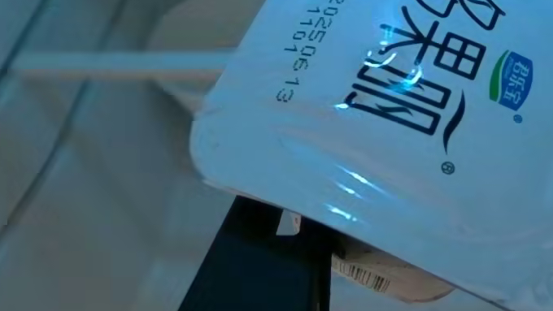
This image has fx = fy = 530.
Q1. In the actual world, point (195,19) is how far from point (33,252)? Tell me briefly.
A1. About 13.5 cm.

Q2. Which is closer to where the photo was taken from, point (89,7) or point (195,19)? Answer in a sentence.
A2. The nearer one is point (89,7).

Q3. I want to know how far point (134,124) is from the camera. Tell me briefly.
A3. Close to 30.2 cm.

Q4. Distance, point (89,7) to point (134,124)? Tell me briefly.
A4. Somewhere around 7.1 cm.

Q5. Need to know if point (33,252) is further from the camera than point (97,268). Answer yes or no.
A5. No.

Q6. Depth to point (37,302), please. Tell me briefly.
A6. Close to 25.5 cm.

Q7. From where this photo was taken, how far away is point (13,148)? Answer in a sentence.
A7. The depth is 22.9 cm.

